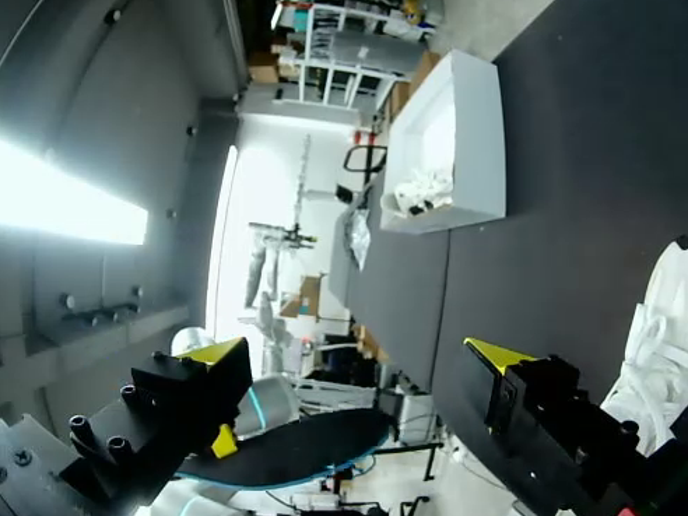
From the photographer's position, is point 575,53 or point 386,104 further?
point 386,104

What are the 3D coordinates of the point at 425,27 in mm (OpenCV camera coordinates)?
(892, -2569, 2479)

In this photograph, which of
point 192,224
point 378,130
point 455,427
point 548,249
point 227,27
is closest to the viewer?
point 548,249

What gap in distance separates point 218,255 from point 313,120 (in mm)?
2762

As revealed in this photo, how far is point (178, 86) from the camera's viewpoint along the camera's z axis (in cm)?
332.3

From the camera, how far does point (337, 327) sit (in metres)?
4.671

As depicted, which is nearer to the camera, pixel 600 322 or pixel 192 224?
pixel 600 322

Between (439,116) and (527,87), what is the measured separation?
321 millimetres

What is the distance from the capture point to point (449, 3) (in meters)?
2.088

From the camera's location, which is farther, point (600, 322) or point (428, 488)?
point (428, 488)

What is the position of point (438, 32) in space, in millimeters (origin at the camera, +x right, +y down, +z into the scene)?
(1013, -2452, 2431)

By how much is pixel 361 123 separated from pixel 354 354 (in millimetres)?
3840

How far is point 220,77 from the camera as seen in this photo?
3.976 m

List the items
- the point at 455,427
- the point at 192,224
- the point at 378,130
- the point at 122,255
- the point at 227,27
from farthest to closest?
1. the point at 378,130
2. the point at 192,224
3. the point at 227,27
4. the point at 122,255
5. the point at 455,427

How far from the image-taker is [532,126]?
0.332 m

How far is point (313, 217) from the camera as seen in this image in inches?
184.40

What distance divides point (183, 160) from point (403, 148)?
4.565 metres

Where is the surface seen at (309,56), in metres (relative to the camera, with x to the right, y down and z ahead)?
(-0.496, -2.700, 3.318)

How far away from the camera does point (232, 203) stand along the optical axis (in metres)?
4.620

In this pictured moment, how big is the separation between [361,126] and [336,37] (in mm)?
2224

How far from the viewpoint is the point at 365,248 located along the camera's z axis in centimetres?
139.1

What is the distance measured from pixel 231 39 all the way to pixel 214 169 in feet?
7.129

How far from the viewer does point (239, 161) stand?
15.218 feet
